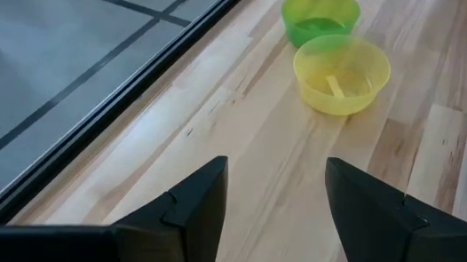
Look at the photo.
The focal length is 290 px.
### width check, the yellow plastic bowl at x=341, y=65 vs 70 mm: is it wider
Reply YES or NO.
YES

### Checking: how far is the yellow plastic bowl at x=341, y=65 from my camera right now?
Approximately 412 mm

